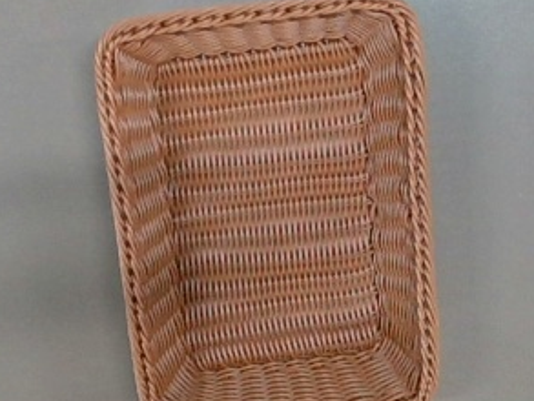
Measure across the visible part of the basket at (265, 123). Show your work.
Physical span ≈ 23.9 cm
Edge pixels: (117, 229), (427, 201)
Span in the image = √((427 - 117)² + (229 - 201)²) = 311 px
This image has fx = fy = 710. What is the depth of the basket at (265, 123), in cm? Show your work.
Distance = focal length × physical span / span in the image = 710 × 23.9 / 311 = 54.6 cm
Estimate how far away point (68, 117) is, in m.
0.596
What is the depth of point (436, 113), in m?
0.581
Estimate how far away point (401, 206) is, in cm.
55.1
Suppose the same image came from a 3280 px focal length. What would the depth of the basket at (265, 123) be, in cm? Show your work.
Distance = focal length × physical span / span in the image = 3280 × 23.9 / 311 = 252.1 cm
